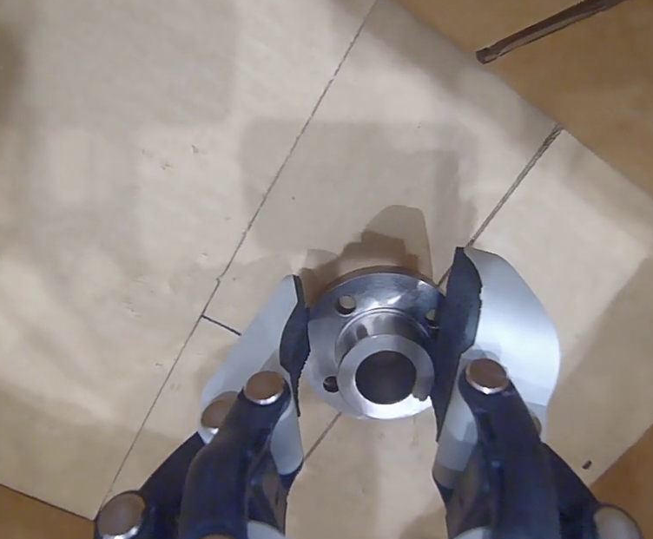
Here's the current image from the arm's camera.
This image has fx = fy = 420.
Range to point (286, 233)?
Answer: about 13.1 cm
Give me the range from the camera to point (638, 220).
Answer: about 12.5 cm
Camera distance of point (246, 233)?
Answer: about 13.1 cm
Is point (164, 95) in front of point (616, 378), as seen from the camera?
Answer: yes
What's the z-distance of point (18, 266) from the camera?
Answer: about 13.7 cm
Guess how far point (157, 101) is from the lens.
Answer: about 11.9 cm
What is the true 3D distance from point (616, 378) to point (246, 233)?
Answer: about 14.8 cm
